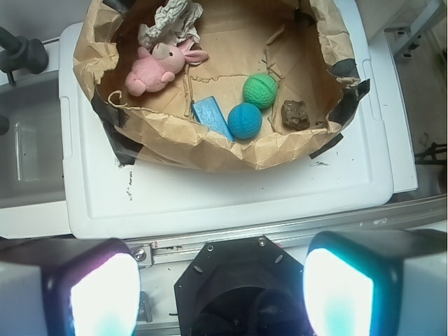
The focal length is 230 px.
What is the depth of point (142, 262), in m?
0.29
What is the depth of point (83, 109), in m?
0.30
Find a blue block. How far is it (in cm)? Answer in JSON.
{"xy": [212, 117], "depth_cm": 28.2}
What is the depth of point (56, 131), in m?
0.32
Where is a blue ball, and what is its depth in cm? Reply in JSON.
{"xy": [246, 122], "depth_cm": 26.8}
